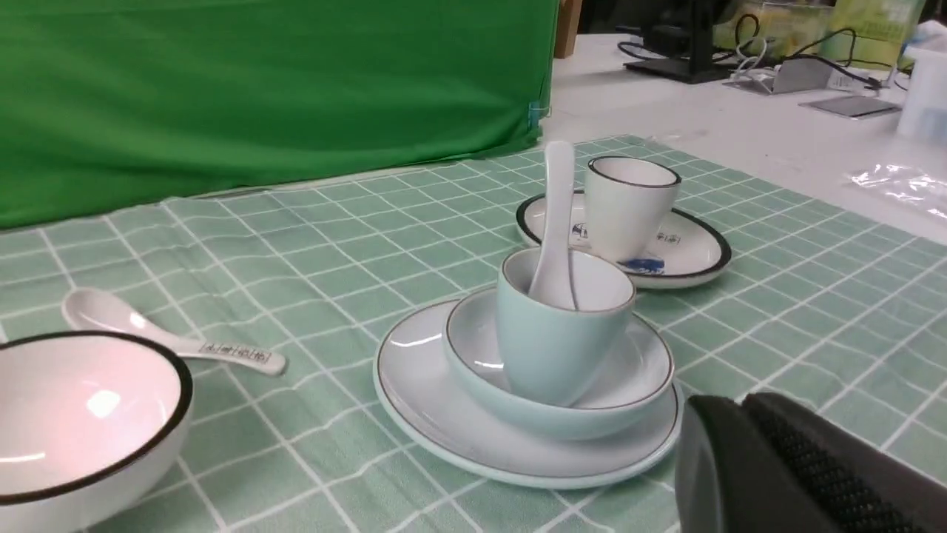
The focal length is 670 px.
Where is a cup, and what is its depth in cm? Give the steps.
Pixel: (557, 341)
Endpoints: (495, 314), (619, 338)
Apparent span = sqrt((619 - 495)^2 + (338 - 314)^2) = 126 px
Physical span: about 6.7 cm
Distance = focal length * physical span / apparent span = 670 * 6.7 / 126 = 35.6 cm
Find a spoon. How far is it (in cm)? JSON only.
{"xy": [97, 312], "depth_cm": 40.2}
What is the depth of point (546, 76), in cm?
86.4
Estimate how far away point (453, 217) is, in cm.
64.1
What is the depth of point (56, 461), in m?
0.300
